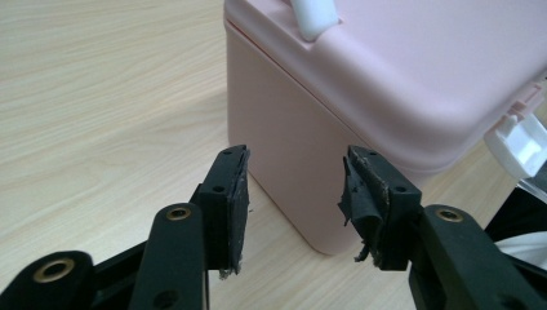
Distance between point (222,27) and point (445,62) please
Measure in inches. about 13.5 inches
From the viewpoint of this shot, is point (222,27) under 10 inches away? no
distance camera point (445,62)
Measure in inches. about 4.9 inches
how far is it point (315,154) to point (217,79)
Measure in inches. about 8.2 inches
